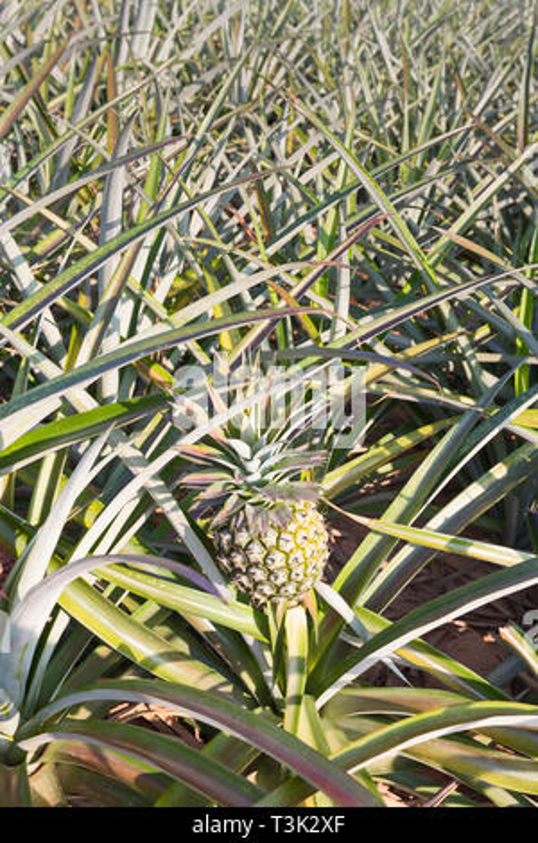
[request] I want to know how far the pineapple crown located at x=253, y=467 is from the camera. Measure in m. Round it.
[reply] 1.20
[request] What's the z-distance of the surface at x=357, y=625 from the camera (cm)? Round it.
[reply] 126
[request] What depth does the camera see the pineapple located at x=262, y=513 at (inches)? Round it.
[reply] 47
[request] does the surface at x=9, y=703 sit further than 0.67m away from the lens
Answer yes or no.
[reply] yes
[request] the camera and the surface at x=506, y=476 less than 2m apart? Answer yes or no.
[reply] yes
